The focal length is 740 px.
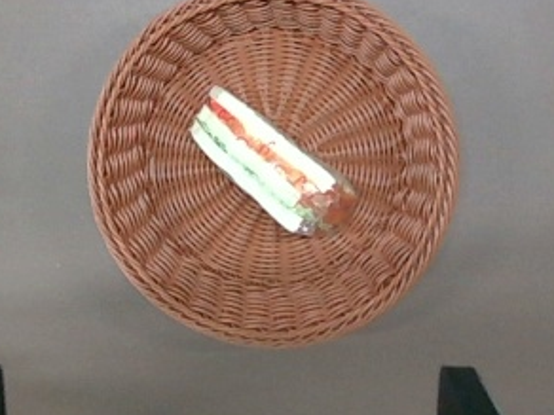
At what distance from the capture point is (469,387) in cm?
13.8

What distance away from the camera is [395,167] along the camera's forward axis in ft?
2.026

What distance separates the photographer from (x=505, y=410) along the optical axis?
664mm

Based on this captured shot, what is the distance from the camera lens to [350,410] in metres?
0.668

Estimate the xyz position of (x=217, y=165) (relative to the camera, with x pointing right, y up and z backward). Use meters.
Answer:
(-0.050, 0.036, -0.620)

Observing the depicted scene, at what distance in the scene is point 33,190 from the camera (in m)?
0.645

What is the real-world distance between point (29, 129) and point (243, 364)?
0.914 ft

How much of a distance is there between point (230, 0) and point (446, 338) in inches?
13.55

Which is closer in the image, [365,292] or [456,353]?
[365,292]

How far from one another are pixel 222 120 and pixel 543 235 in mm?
296

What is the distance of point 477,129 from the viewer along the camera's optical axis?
62.7cm

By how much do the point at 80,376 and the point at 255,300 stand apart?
0.579 ft

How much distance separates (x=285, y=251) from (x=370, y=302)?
8.6 cm

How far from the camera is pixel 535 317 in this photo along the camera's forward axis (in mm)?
650

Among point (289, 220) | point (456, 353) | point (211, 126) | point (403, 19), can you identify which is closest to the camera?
point (289, 220)

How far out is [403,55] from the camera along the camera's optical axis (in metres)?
0.564

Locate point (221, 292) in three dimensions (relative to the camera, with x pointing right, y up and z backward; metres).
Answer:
(-0.047, -0.071, -0.629)

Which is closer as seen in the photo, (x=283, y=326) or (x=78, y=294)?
(x=283, y=326)

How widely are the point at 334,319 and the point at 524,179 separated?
0.204m

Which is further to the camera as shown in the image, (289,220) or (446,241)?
(446,241)

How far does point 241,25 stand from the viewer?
59.4 centimetres

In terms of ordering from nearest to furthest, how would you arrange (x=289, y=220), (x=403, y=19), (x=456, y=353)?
1. (x=289, y=220)
2. (x=403, y=19)
3. (x=456, y=353)

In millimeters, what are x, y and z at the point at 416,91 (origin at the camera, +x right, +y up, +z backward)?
(111, 92, -577)
